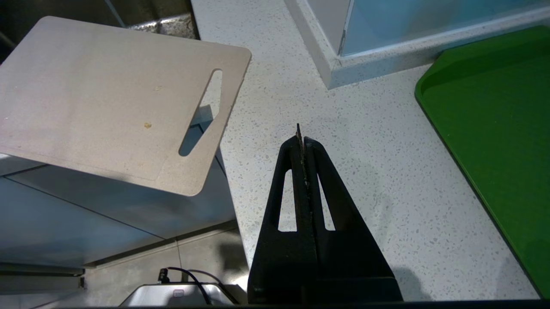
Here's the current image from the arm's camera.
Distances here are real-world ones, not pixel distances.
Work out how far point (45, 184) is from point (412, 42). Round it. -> It comes to 26 inches.
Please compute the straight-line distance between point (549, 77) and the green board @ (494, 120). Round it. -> That's roughly 5 inches.
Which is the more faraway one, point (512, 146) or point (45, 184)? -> The more distant is point (45, 184).
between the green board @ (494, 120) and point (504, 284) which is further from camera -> The green board @ (494, 120) is the farther one.
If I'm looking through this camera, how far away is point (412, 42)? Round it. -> Roughly 15 inches from the viewpoint.
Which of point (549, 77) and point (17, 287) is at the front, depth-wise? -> The closer one is point (549, 77).
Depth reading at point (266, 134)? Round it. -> 15 inches or so.
